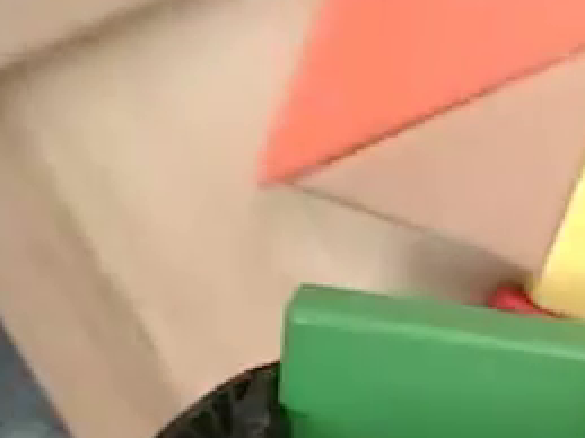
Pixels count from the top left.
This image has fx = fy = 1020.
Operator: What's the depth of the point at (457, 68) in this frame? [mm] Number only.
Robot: 135
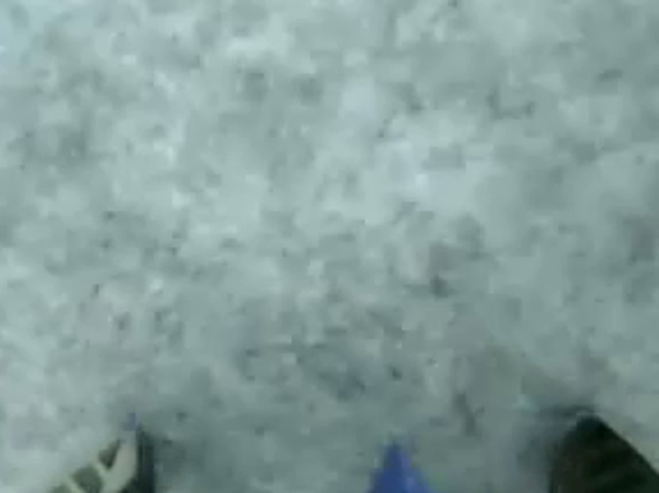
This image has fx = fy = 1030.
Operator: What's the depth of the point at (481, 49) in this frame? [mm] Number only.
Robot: 95
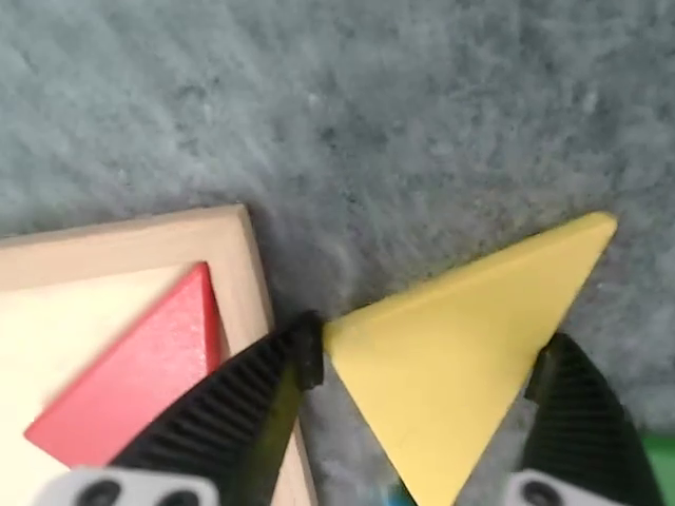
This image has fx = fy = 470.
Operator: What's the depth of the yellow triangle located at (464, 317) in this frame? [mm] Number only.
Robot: 109
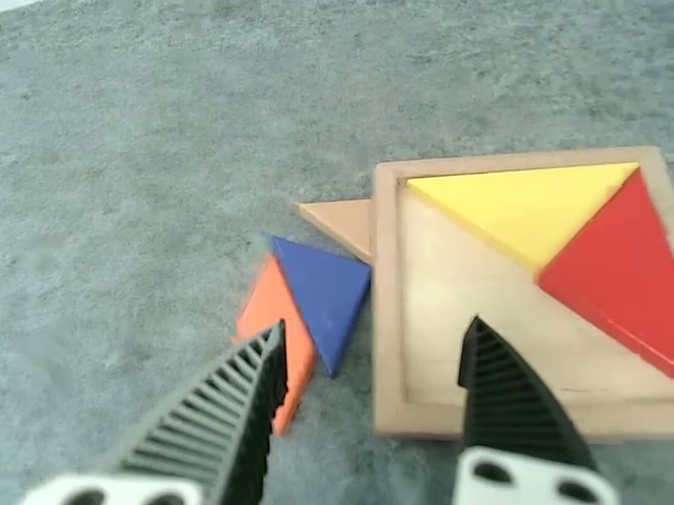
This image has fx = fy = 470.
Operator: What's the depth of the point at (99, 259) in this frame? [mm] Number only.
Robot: 225
